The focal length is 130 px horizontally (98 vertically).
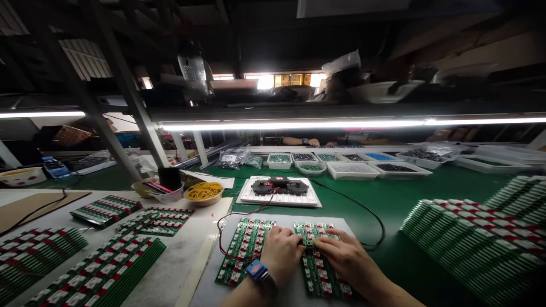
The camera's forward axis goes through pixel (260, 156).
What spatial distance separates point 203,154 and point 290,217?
27.27 inches

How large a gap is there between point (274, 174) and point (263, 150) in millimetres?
462

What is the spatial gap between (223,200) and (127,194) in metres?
0.452

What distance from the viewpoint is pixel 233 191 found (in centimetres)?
58.0

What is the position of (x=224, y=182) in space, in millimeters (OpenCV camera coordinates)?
(-176, 168, 653)

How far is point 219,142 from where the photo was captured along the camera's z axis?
4.816ft

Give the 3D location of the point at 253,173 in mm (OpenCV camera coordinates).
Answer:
(-43, 127, 765)

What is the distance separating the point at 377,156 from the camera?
2.808ft

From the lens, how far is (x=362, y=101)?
42.4 cm

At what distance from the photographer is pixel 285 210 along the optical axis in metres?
0.459

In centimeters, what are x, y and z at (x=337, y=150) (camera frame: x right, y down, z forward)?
(54.6, -5.6, 96.3)

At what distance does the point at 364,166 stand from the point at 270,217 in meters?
0.601

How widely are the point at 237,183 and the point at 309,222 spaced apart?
371mm

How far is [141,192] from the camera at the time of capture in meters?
0.530

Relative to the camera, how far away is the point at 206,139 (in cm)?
149.2

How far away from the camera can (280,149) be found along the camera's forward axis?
1.121 m

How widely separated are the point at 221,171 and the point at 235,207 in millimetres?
370

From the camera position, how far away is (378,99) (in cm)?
39.1
